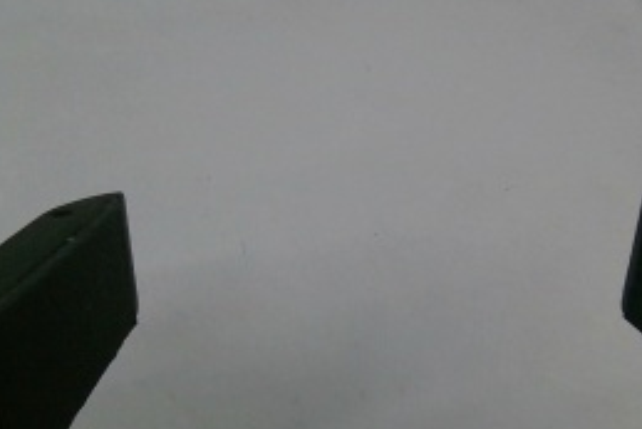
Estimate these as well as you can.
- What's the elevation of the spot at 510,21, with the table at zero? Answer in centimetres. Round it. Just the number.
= 0
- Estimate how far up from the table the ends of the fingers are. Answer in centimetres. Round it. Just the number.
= 4
